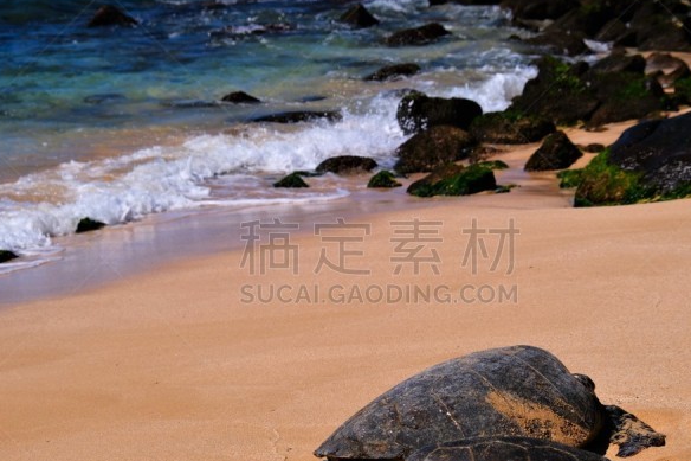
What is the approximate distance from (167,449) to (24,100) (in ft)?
39.7

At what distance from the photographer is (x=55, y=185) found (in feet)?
35.2

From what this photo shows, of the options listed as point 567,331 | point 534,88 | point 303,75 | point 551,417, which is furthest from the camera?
point 303,75

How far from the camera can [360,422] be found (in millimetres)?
4219

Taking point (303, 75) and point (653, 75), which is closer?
point (653, 75)

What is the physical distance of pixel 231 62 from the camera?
19126 mm

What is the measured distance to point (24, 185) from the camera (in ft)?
35.2

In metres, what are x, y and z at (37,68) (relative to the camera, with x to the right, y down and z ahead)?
(-5.75, -3.02, 18.06)

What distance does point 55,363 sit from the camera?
240 inches

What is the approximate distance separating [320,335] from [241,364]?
604mm

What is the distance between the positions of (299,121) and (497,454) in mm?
11158

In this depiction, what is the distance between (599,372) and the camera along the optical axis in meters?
5.03

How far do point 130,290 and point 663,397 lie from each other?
434 centimetres

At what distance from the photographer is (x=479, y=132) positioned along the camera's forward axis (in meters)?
13.1

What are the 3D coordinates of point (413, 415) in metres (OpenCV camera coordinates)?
(0.30, 0.81, 4.13)

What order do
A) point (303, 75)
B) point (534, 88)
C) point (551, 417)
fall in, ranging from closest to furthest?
point (551, 417) → point (534, 88) → point (303, 75)

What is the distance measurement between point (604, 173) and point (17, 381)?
5.80 metres

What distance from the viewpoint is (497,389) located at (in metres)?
4.16

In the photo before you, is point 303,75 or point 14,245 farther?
point 303,75

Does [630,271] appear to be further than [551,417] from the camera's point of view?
Yes

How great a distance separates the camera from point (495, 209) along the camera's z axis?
9.01 meters

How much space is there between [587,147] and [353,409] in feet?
24.7

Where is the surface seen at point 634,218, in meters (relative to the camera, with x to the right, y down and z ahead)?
(2.44, -0.10, 7.94)
